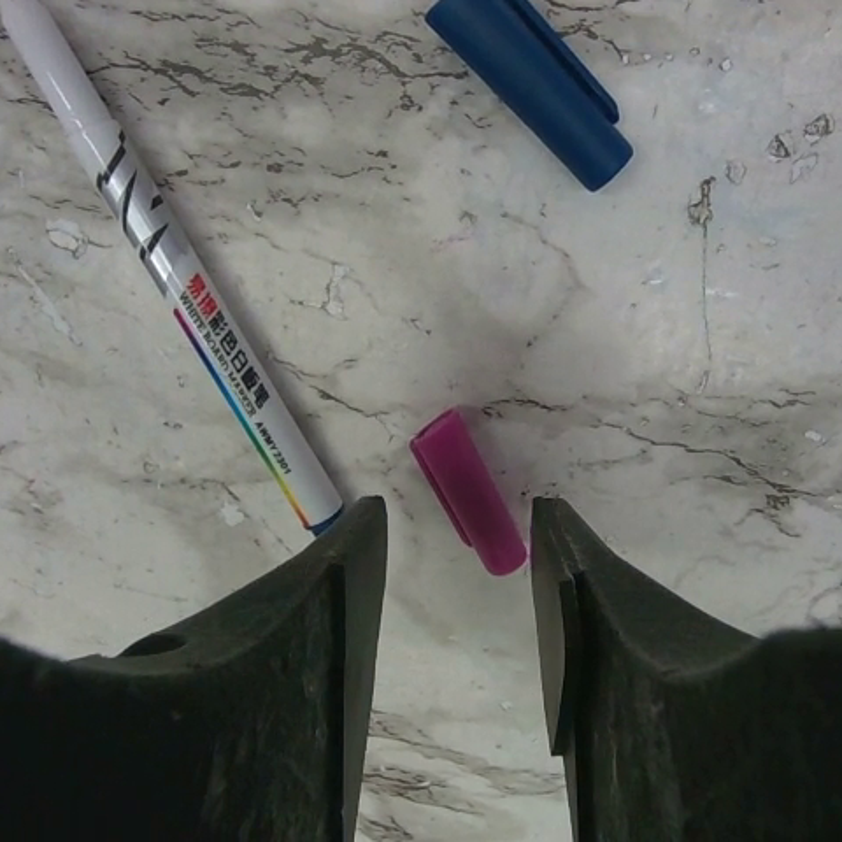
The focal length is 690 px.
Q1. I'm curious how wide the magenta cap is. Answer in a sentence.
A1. I'd say 13 millimetres.

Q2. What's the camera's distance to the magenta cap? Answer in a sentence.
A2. The camera is 158 millimetres from the magenta cap.

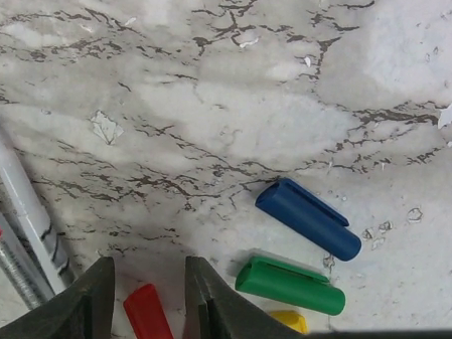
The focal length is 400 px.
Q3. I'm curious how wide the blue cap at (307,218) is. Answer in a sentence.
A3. I'd say 14 millimetres.

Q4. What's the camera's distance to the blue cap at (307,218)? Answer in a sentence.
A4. The camera is 140 millimetres from the blue cap at (307,218).

